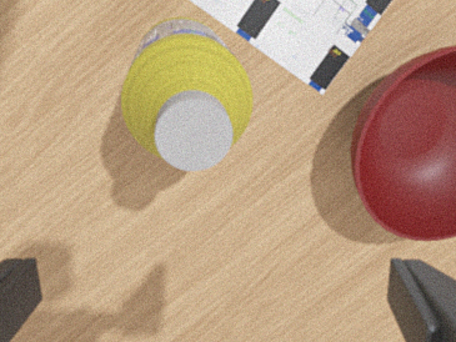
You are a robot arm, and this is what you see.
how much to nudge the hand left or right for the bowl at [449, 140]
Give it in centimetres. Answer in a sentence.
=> Relative to the jaws, the side-to-side position of the bowl at [449, 140] is 17.3 centimetres right.
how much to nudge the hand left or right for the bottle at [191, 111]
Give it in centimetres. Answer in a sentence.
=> Relative to the jaws, the side-to-side position of the bottle at [191, 111] is 1.6 centimetres left.
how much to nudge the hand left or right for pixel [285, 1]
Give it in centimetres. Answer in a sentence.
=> Relative to the jaws, the side-to-side position of pixel [285, 1] is 2.8 centimetres right.
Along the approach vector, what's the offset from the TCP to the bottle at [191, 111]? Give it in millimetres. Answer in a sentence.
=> The gripper's remaining advance to be level with the bottle at [191, 111] is 76 millimetres.
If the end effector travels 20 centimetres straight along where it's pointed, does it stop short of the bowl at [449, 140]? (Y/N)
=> Y
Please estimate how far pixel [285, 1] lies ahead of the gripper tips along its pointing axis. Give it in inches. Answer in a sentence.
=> In the gripper's forward direction, the gap from the tips to pixel [285, 1] measures 9.1 inches.
